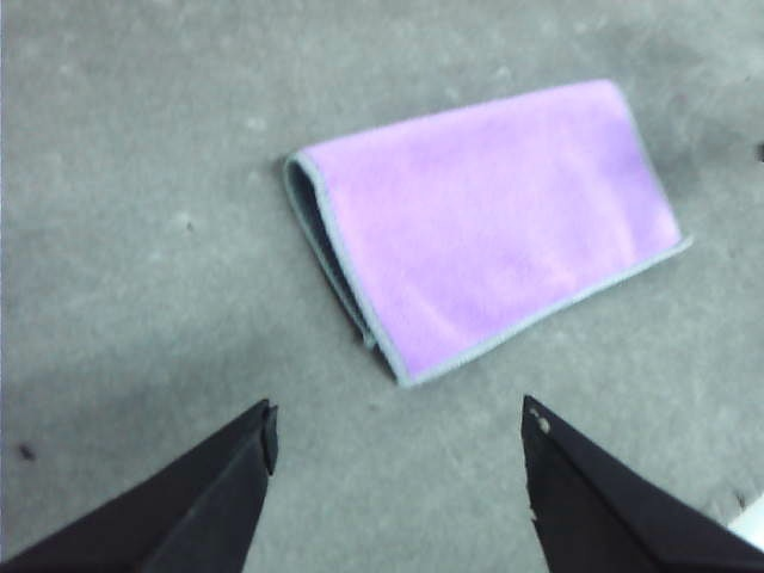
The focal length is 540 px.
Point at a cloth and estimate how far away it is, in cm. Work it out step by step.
Position in the image: (484, 215)
Endpoints: (438, 114), (540, 319)
Apparent span = sqrt((540 - 438)^2 + (319 - 114)^2) = 229 px
Real span: about 13.3 cm
Depth = focal length * real span / apparent span = 540 * 13.3 / 229 = 31.4 cm
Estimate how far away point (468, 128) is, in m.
0.320
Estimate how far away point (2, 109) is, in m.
0.250
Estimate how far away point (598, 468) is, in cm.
9.5
